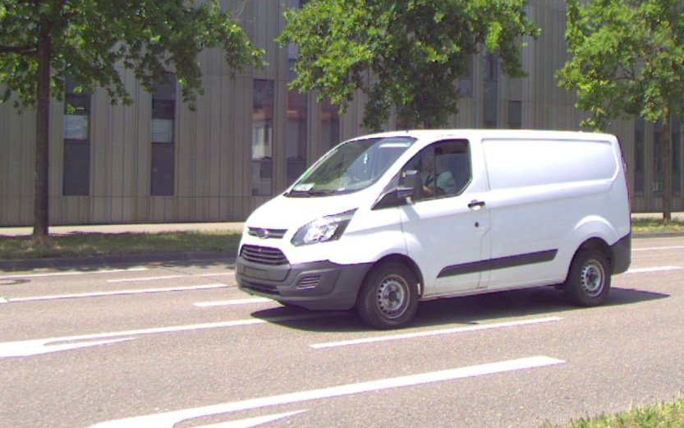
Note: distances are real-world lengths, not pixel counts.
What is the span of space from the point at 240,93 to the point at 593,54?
11.1 meters

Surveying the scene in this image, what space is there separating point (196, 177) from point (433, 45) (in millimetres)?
9617

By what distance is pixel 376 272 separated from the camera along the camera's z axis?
26.0ft

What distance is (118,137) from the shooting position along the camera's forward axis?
77.2ft

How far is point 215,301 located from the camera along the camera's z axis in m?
9.22

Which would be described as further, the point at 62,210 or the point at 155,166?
the point at 155,166

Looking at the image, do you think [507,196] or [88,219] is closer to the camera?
[507,196]

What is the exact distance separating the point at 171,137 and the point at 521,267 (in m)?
17.2

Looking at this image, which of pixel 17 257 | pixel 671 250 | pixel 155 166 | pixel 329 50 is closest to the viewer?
pixel 17 257

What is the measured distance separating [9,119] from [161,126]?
4.55 m

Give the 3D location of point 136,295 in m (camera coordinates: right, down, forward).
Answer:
(-2.49, 0.94, 9.74)

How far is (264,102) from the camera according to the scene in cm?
2634

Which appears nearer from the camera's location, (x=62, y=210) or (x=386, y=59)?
(x=386, y=59)

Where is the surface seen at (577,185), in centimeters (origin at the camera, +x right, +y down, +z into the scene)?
(271, -33, 955)

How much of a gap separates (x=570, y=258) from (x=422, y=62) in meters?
10.9

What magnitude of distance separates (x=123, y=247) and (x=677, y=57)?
2064cm

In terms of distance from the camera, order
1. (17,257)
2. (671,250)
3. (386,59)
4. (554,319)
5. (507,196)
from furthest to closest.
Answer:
1. (386,59)
2. (671,250)
3. (17,257)
4. (507,196)
5. (554,319)

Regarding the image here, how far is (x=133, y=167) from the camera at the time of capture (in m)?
23.8

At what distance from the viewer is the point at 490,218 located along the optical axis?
8.73 meters

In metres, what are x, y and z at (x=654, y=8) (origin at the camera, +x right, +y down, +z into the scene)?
(9.57, -6.10, 25.21)

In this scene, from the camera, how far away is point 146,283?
1094 cm

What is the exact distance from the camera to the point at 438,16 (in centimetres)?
1891

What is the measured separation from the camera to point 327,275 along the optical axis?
7.97 meters
